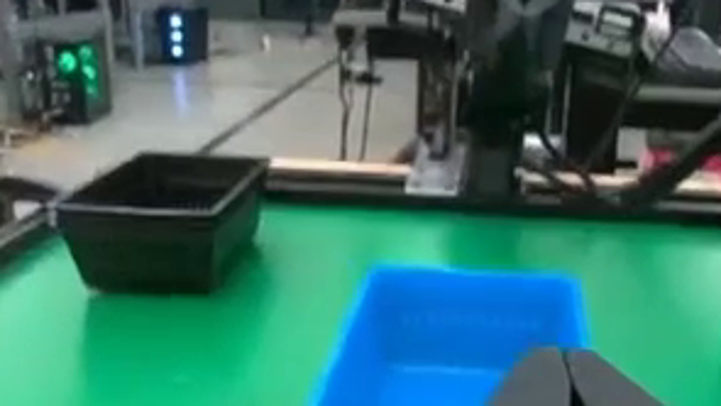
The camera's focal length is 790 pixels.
Does the spot at (x=40, y=15) appear deeper in the image than the spot at (x=103, y=348)? Write 1 for yes and 0 for no. 1
Does the spot at (x=42, y=174) appear deeper in the image than the spot at (x=28, y=72)? Write 1 for yes and 0 for no. 0
Does the spot at (x=499, y=121) appear deeper in the image than the spot at (x=194, y=79)? Write 1 for yes and 0 for no. 0
Report the depth value at the spot at (x=218, y=174). The camera is 0.70 meters from the spot at (x=218, y=174).
Estimate the distance that separates the spot at (x=42, y=174) and the spot at (x=40, y=15). About 1.58 meters.
